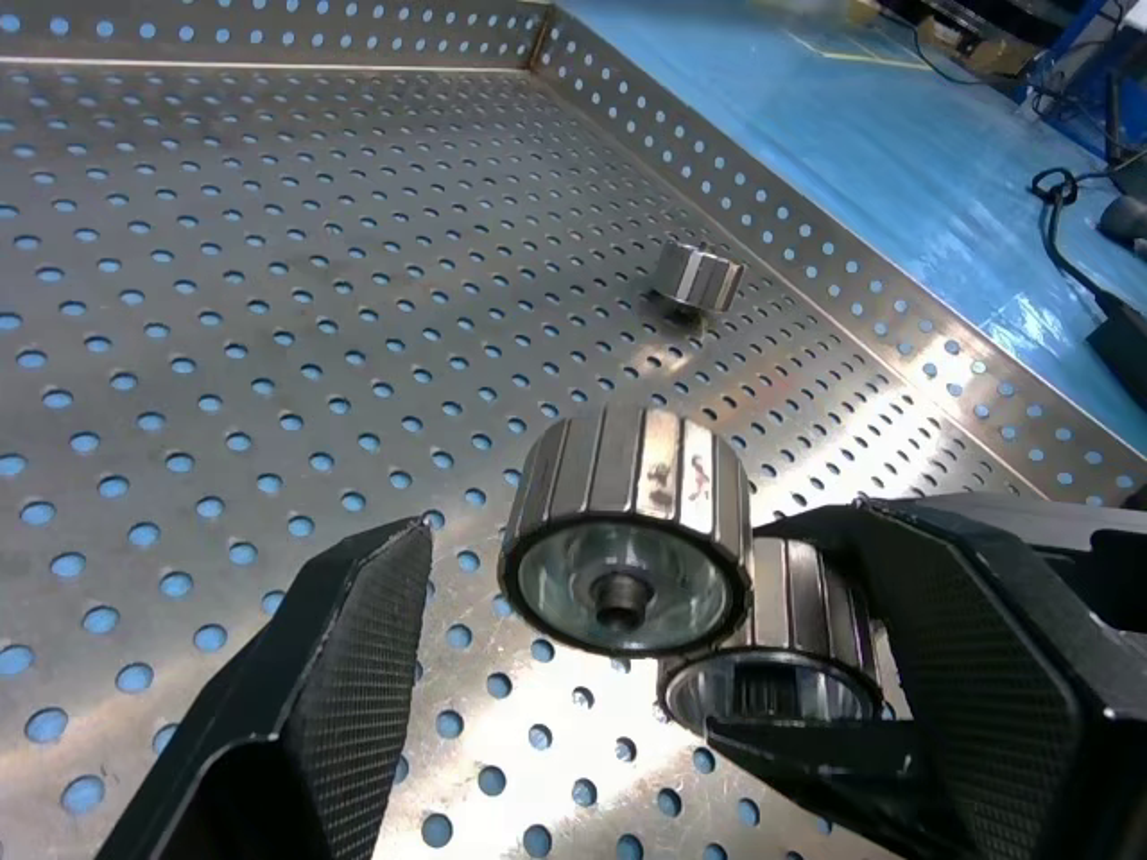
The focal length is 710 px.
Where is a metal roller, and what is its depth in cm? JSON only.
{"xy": [628, 559], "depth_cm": 9.2}
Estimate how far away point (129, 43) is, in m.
0.274
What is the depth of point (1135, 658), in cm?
6.2
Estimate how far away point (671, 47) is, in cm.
57.4
